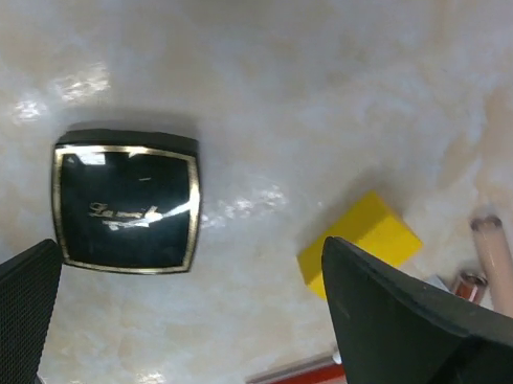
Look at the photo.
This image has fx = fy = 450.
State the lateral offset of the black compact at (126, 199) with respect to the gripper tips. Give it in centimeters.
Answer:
Left: 2.8 cm.
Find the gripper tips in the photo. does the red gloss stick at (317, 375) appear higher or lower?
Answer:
Lower.
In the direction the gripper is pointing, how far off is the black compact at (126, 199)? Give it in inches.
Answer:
1.7 in.
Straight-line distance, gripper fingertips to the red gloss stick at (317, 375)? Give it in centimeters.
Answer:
15.4 cm.
